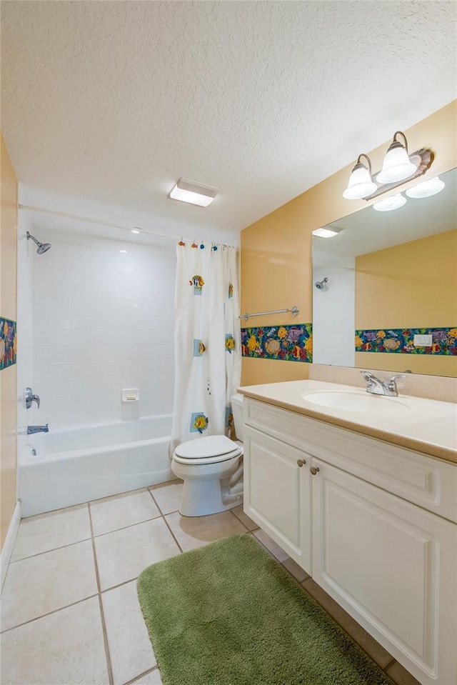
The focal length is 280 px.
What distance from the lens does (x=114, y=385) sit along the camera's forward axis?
2.77 m

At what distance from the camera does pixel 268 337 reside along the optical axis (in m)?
2.26

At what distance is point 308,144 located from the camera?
4.70 feet

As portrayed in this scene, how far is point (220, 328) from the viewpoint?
2.41 m

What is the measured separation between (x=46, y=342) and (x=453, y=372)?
9.40ft

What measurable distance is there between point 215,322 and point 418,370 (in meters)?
1.50

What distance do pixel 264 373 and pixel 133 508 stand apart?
52.6 inches

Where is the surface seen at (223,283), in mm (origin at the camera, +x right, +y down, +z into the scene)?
(-46, -513, 2447)

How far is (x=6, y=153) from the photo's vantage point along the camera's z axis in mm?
1447

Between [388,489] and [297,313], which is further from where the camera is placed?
[297,313]

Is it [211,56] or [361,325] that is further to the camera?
[361,325]

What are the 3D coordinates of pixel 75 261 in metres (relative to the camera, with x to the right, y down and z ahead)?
(-1.41, -0.75, 2.61)

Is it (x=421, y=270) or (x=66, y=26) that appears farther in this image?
(x=421, y=270)

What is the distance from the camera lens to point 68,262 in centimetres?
258

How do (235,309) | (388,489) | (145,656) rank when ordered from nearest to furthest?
1. (388,489)
2. (145,656)
3. (235,309)

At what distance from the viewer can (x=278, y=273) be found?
2150 mm

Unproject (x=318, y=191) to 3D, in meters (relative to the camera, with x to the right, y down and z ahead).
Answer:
(0.57, -0.96, 1.80)

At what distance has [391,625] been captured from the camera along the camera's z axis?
2.77ft

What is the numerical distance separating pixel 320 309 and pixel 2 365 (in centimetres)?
178

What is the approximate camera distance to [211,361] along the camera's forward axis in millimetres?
2371

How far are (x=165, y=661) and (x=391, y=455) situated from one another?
3.51ft

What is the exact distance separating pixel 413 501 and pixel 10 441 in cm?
187

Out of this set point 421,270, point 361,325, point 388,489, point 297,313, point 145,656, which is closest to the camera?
point 388,489
